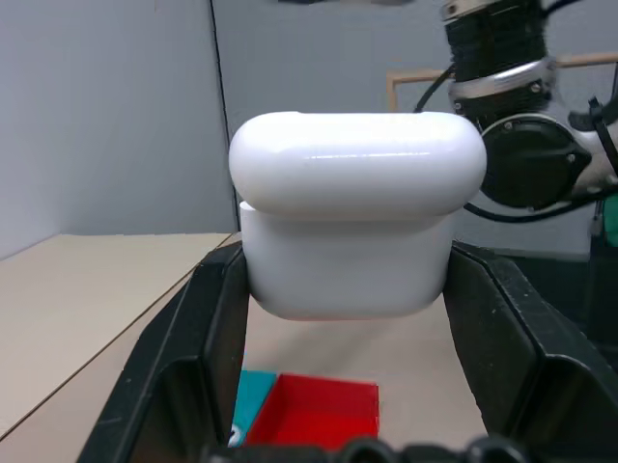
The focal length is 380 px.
measured depth of the case: 7.5cm
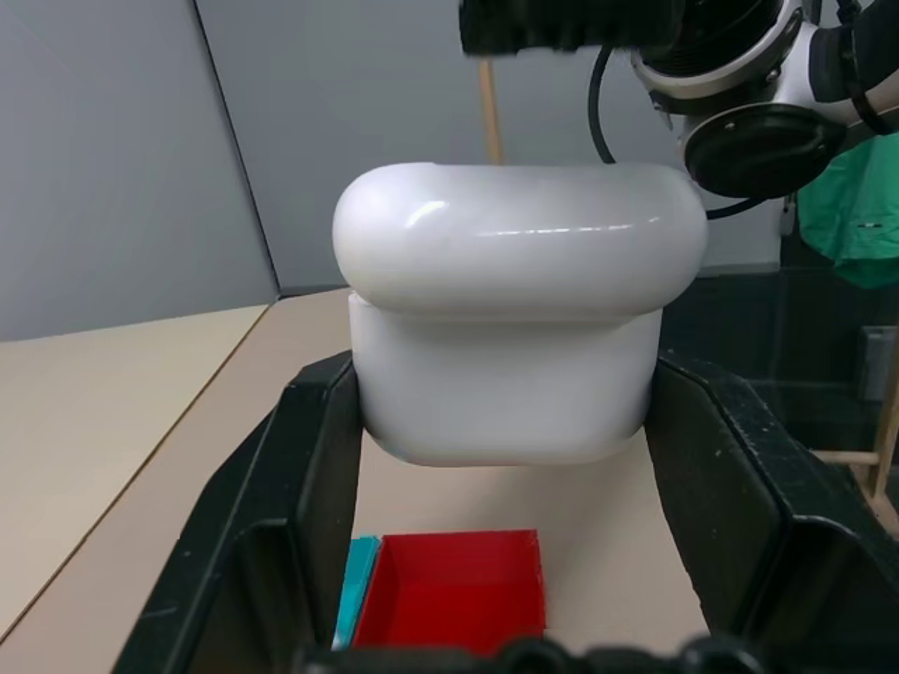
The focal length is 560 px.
measured depth of the white case: 8.2cm
